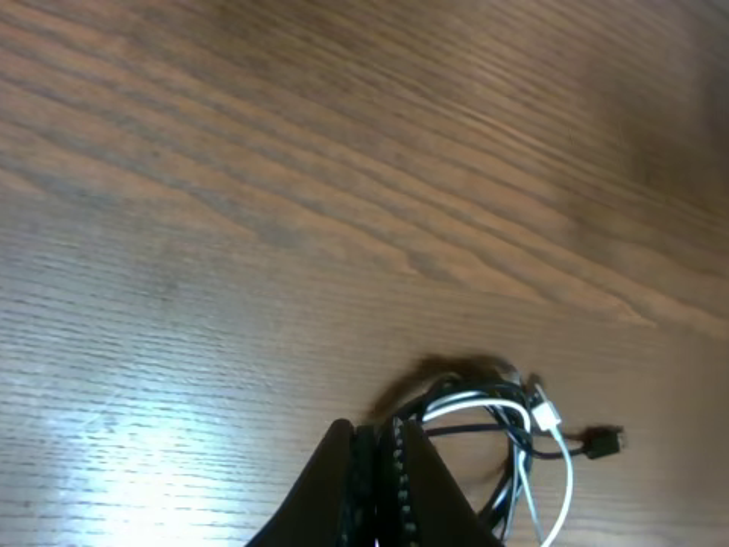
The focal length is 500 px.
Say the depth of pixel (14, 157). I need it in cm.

19.6 cm

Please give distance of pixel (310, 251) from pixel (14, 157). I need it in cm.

12.7 cm

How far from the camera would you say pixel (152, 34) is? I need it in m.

0.204 m

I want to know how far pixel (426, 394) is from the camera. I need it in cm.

27.1 cm

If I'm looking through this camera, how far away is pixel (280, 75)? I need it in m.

0.225 m

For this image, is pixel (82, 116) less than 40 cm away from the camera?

yes

